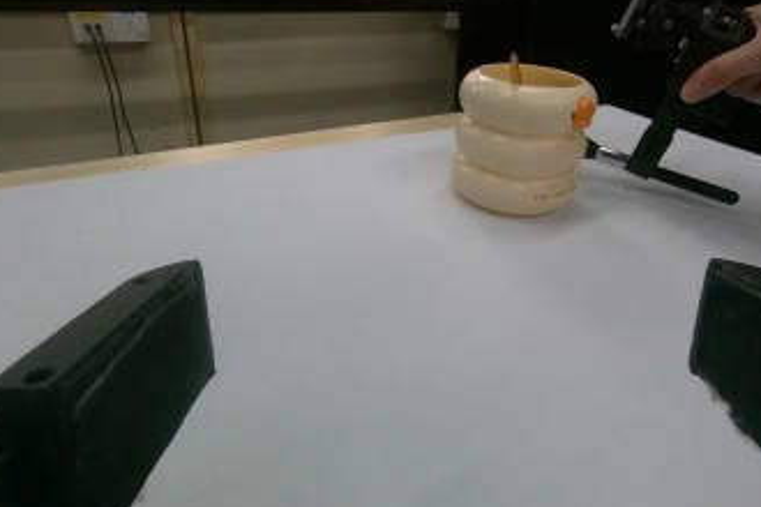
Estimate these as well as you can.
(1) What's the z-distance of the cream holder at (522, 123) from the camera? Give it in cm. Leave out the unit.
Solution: 34.9
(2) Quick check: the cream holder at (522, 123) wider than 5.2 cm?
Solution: Yes.
